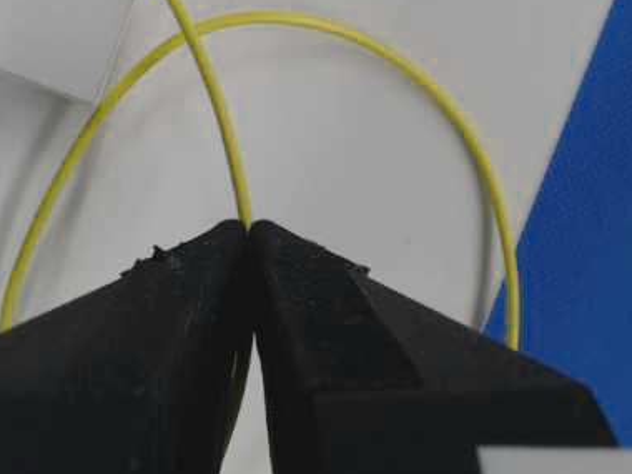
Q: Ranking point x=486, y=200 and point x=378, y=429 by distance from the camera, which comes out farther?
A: point x=486, y=200
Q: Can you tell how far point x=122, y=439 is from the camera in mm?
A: 71
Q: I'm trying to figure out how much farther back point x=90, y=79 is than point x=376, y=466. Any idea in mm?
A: 110
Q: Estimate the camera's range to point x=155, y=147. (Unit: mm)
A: 206
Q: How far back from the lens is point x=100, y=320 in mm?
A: 99
